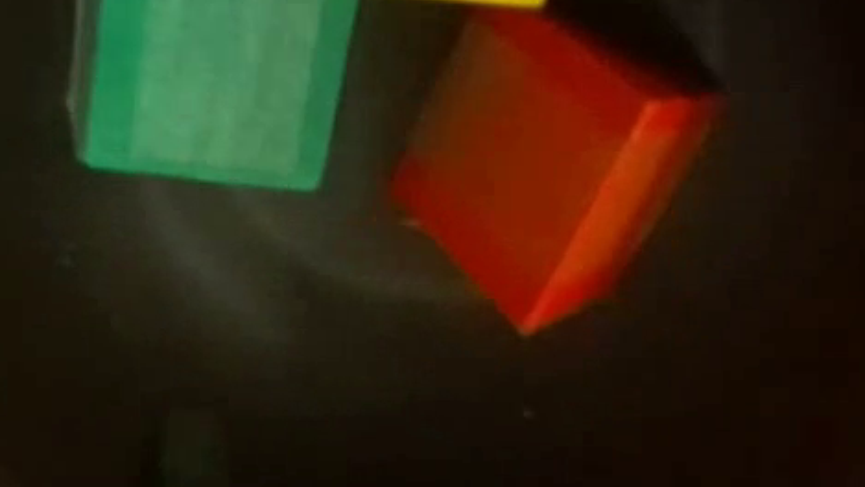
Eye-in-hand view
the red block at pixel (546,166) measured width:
1.7 inches.
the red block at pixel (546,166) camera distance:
8.4 inches.
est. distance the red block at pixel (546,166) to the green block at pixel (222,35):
2.2 inches.
